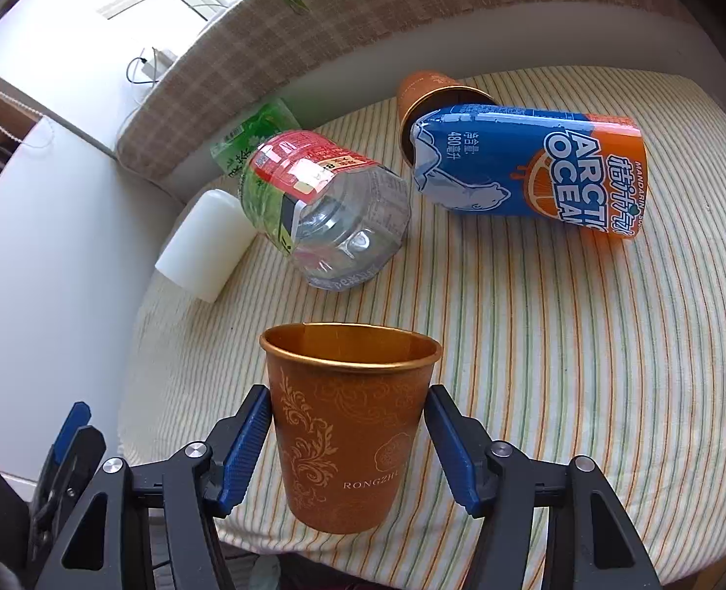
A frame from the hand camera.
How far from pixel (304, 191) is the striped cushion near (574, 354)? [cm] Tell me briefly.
The direct distance between the striped cushion near (574, 354) and pixel (304, 191) works out to 15.2 centimetres.

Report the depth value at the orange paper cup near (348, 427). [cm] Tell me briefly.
The depth of the orange paper cup near (348, 427) is 8.8 centimetres.

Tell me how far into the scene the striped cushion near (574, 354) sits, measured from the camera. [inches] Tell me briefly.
Along the camera's viewing axis, the striped cushion near (574, 354) is 4.6 inches out.

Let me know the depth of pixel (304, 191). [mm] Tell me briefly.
Looking through the camera, pixel (304, 191) is about 138 millimetres away.

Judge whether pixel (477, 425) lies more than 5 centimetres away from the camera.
Yes.

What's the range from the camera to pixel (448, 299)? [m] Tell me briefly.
Pixel (448, 299) is at a depth of 0.163 metres.

